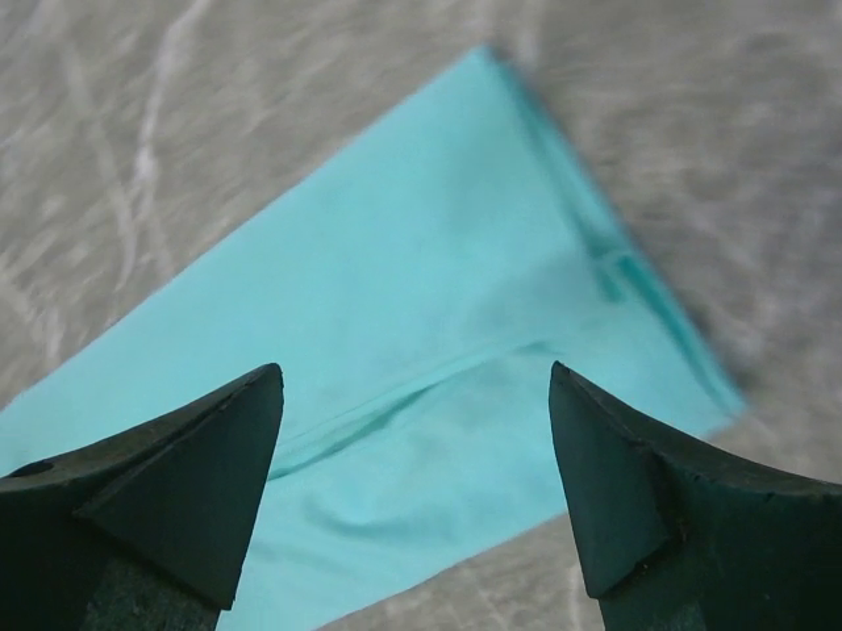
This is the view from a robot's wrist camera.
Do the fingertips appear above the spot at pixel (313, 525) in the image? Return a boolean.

true

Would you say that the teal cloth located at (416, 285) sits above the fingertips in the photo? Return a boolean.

true

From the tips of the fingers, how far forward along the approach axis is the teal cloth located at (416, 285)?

0.103 m

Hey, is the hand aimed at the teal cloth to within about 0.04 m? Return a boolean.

false

